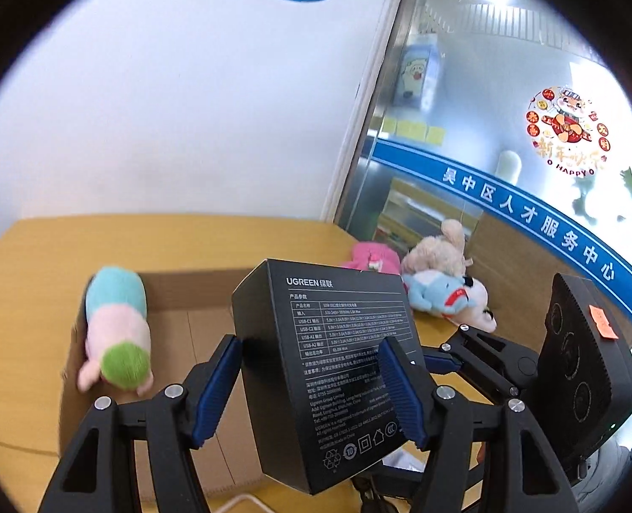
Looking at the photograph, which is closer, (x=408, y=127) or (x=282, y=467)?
(x=282, y=467)

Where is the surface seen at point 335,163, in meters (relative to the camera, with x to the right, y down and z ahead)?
(0.083, -0.398, 1.062)

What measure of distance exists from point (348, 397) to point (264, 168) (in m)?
0.926

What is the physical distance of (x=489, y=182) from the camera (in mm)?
661

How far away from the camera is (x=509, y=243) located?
0.620 metres

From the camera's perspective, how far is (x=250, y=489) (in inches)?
7.61

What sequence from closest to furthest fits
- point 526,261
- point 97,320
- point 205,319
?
point 97,320 → point 205,319 → point 526,261

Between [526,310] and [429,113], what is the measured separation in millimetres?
772

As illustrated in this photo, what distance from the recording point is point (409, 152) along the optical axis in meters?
0.910

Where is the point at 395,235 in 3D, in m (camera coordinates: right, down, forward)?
(0.318, -0.085, 1.008)

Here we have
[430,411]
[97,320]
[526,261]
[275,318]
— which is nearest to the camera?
[430,411]

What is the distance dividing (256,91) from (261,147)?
209 millimetres

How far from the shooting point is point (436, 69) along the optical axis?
750 millimetres

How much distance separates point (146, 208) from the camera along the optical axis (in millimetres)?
741

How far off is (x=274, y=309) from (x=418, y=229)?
36.19 inches

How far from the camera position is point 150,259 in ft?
1.750

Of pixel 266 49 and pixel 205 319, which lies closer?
pixel 205 319

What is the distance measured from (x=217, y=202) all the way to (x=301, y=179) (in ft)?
1.128

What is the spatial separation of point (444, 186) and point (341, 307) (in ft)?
2.817

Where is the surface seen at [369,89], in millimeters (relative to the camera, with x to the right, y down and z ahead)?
(235, -726, 938)

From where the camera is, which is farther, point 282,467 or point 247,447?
point 247,447

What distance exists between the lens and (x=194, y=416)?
6.1 centimetres

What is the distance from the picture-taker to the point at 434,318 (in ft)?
2.180
